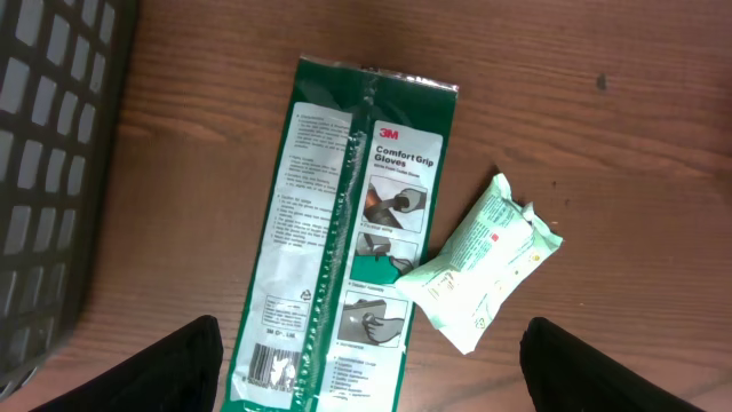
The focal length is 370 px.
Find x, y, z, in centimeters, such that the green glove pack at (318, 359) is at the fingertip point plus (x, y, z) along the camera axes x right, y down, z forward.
[-3.8, 8.3, 18.7]
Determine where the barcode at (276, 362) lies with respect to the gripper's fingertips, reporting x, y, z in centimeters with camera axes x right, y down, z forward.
[-6.9, 8.3, 18.3]
